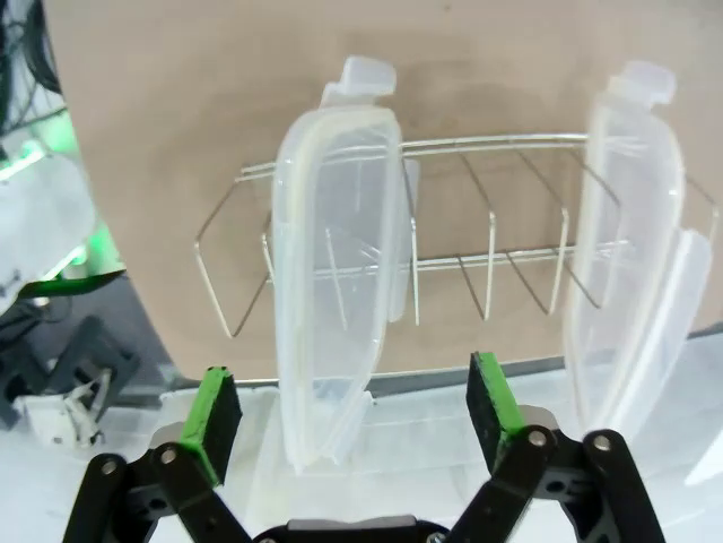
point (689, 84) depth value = 21 cm
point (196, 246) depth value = 30 cm
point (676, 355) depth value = 13 cm
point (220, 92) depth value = 24 cm
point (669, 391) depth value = 127 cm
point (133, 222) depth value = 30 cm
